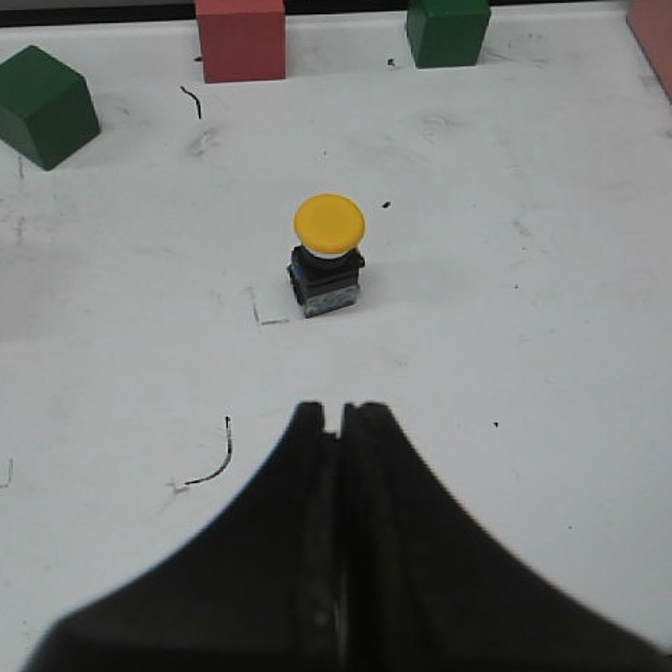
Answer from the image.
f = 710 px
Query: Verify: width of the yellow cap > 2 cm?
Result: Yes
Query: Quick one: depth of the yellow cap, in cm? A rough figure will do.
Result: 37 cm
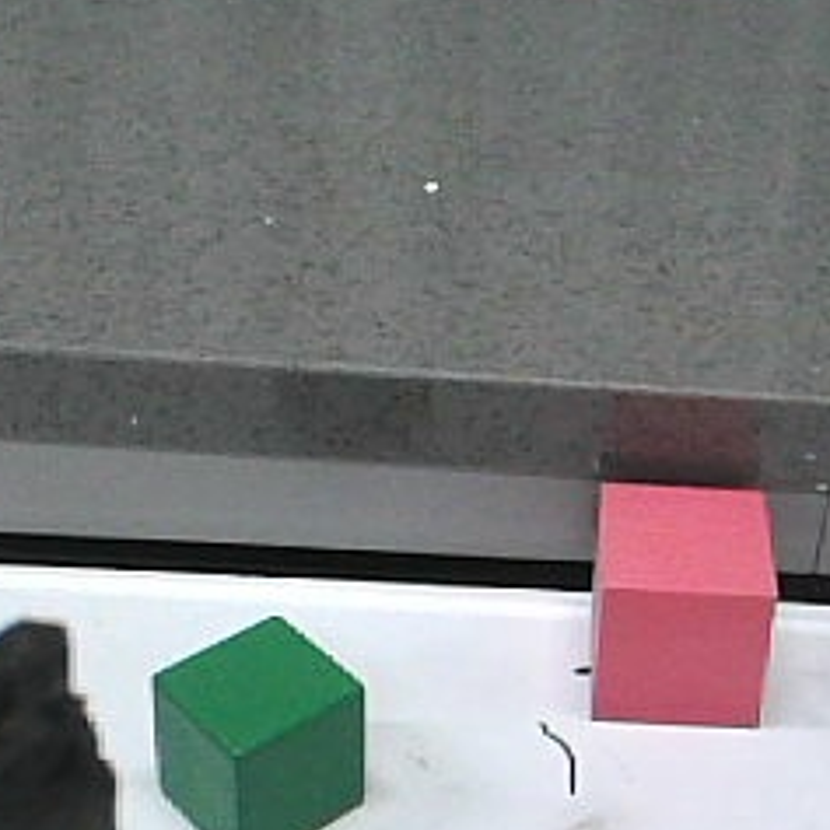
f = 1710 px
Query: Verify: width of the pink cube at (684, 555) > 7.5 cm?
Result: No
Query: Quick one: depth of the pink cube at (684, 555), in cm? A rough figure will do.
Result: 59 cm
